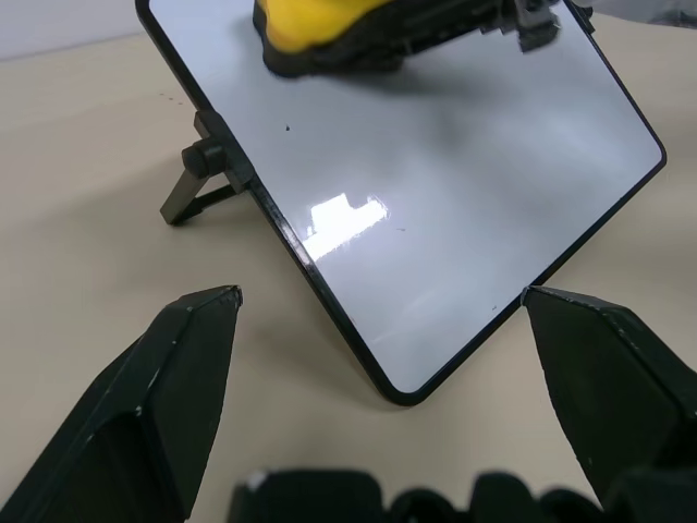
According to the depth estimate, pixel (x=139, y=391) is 6cm from the camera.
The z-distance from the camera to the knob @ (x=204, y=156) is 16cm.
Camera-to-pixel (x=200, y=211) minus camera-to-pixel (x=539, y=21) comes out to 7cm.
